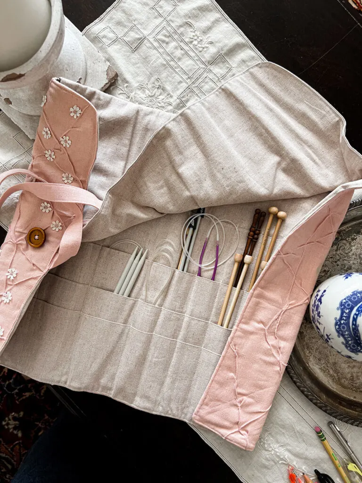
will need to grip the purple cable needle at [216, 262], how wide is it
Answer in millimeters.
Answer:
4
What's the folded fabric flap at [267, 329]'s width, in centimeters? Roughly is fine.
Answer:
9
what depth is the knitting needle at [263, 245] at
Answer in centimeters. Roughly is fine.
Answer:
79
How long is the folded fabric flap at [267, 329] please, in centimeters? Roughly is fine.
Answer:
41
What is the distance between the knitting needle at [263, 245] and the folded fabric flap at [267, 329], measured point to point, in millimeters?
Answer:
129
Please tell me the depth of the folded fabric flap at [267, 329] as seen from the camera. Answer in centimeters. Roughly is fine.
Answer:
76
